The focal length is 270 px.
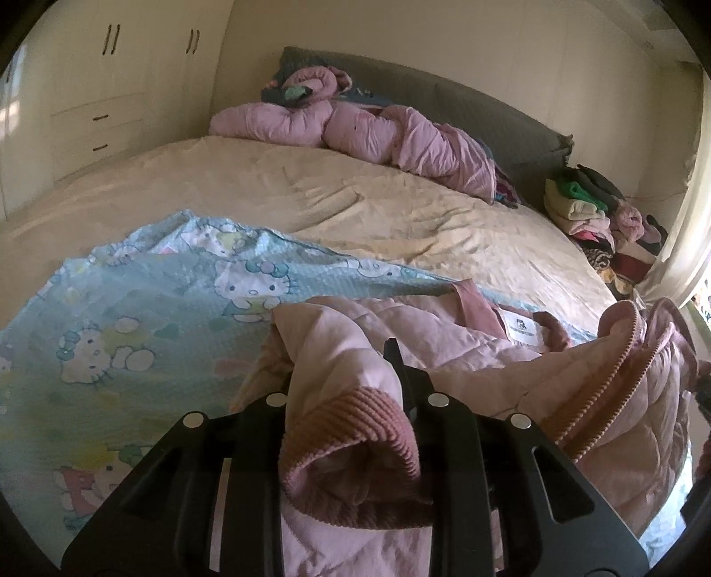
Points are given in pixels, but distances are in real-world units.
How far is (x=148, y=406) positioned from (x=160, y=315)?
0.364ft

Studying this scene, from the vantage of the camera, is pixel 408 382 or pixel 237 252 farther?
pixel 237 252

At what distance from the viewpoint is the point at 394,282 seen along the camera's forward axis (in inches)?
14.29

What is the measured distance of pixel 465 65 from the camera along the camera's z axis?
1345 millimetres

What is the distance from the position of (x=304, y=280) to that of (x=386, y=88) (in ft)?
5.53

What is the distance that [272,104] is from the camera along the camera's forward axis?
1038mm

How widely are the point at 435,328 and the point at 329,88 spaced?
1.36m

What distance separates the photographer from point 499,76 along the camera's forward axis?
1.32 meters

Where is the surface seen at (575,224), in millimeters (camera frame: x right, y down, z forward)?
(1250, -335, 1147)

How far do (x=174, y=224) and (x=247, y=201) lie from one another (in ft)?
0.60

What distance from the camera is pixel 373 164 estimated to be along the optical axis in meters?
1.10

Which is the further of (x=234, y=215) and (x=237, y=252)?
(x=234, y=215)

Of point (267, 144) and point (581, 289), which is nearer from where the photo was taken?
point (581, 289)

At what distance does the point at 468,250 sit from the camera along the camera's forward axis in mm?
578

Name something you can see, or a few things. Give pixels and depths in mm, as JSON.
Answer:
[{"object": "pink quilted jacket", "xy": [489, 355], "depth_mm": 218}, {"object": "grey headboard", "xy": [445, 102], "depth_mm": 1410}, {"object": "cartoon-print sheet", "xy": [133, 311], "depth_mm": 236}]

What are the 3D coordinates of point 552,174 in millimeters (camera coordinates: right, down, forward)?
(1355, -751, 1406)

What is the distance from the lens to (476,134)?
1438 millimetres

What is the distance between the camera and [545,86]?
1241 millimetres
